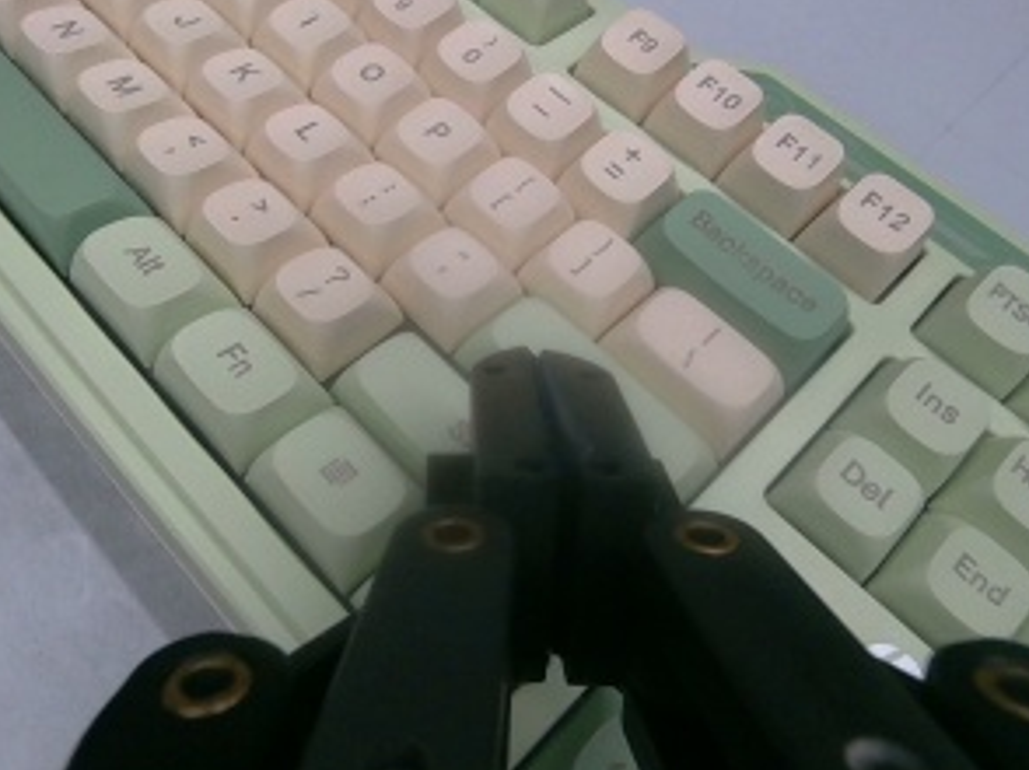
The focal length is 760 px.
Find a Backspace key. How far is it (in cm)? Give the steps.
Location: (743, 274)
Opposite edges: (665, 213), (829, 350)
Size in the image = √((829 - 665)² + (350 - 213)²) = 214 px
Physical size ≈ 3.6 cm
Distance from the camera = focal length × physical size / size in the image = 760 × 3.6 / 214 = 12.8 cm
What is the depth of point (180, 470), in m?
0.109
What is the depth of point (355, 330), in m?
0.117
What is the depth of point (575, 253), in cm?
12.8
